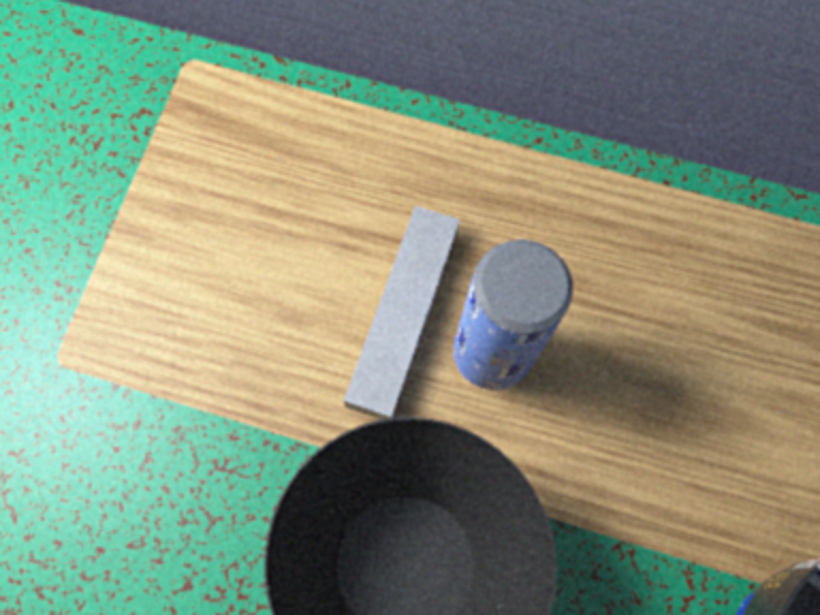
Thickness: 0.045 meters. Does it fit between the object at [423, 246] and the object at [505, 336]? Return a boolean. false
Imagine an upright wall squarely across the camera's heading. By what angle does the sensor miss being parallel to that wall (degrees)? 70
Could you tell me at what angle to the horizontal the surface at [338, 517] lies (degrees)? 64
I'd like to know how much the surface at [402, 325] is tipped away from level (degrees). 0
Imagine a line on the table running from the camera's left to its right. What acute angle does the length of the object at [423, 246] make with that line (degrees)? 72
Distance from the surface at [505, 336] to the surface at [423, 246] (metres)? 0.141
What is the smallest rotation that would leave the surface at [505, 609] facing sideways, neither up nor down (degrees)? 24
